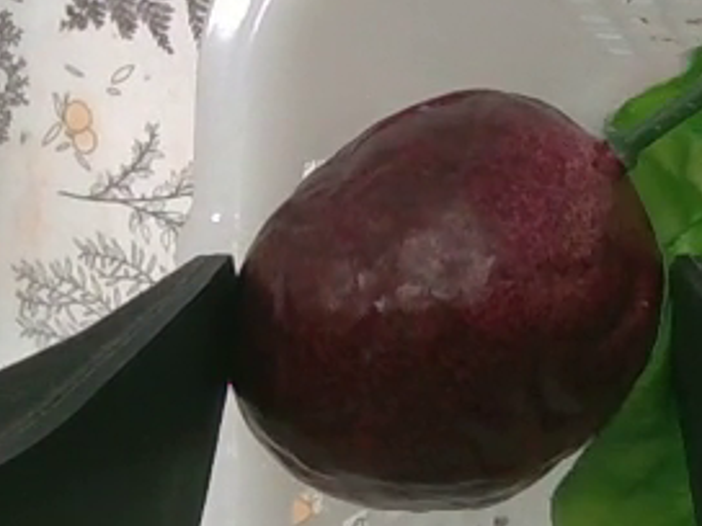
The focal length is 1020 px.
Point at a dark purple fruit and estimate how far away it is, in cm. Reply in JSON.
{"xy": [450, 292], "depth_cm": 12.0}
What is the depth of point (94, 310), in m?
0.315
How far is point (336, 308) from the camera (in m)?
0.122
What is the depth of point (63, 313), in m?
0.319
